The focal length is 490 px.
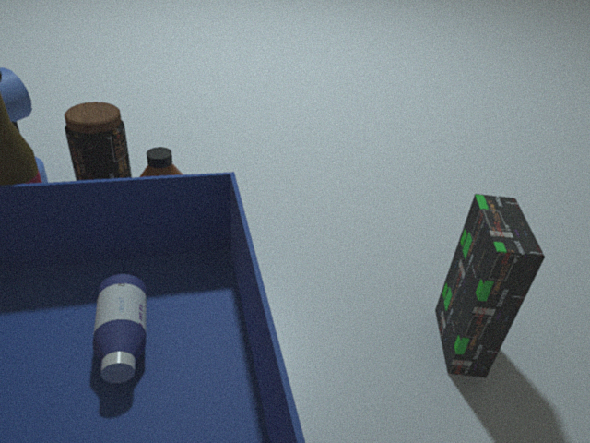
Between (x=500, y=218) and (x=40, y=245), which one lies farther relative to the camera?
(x=40, y=245)

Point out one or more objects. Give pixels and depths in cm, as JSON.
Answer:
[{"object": "jar", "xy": [97, 141], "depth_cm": 61.3}, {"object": "box", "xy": [486, 283], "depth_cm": 44.7}, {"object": "bottle", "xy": [120, 326], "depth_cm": 47.8}]

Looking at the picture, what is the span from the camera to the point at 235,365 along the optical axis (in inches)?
20.12

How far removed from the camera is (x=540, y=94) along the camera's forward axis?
1.23 metres

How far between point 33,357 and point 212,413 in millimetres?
195

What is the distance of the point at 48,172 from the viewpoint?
0.78m

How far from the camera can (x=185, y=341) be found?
530 mm

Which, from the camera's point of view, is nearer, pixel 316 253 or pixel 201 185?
pixel 201 185

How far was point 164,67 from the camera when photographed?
1192 millimetres

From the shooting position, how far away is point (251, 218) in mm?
724

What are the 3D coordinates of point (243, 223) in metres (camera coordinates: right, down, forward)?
(-0.053, 0.002, 0.513)

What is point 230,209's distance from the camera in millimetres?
621

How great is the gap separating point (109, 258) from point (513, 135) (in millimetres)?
830

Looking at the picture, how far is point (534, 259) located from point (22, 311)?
0.53 metres

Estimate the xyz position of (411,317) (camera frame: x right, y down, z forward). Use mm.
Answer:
(139, 115, 587)

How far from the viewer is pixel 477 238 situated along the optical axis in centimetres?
47.6

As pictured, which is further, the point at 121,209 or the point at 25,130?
the point at 25,130

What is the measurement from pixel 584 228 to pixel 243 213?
1.830 ft
